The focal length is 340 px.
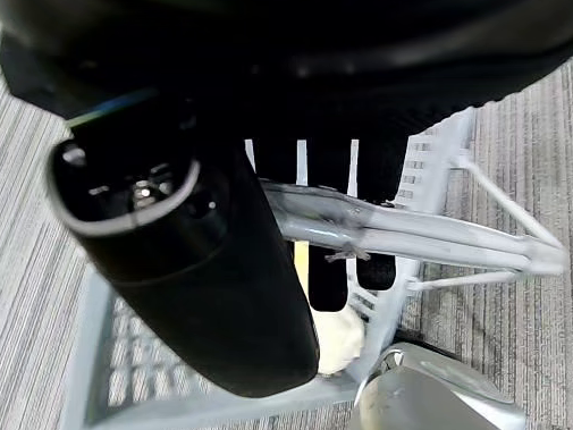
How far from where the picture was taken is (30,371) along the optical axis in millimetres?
721

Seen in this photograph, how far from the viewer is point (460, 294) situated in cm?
55.9

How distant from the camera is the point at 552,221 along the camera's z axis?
0.566 meters

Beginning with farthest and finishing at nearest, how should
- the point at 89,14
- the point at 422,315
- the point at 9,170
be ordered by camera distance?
the point at 9,170
the point at 422,315
the point at 89,14

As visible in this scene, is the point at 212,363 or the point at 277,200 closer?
the point at 212,363

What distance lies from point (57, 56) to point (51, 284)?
0.912 m

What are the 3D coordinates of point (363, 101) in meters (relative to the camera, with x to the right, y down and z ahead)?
(0.014, -0.020, 0.062)

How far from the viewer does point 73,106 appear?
5.9cm

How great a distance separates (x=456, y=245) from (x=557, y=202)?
63.0 centimetres

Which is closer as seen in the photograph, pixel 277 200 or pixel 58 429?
pixel 277 200

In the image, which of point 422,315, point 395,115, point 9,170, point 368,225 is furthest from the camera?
point 9,170

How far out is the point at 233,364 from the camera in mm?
79

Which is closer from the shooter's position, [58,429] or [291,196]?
[291,196]

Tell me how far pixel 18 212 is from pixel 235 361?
3.479ft

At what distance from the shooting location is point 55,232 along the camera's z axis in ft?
2.787

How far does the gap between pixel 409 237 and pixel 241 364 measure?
0.197ft

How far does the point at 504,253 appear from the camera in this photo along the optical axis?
0.357 feet

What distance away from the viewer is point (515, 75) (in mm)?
62

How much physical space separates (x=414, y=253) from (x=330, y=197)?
3.2cm

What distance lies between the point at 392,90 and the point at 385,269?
0.080 m

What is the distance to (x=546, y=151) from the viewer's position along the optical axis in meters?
0.614

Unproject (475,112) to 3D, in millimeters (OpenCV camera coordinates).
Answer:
(376, -201, 679)

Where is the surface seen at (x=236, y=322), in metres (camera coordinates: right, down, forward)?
(-0.010, 0.022, 0.070)
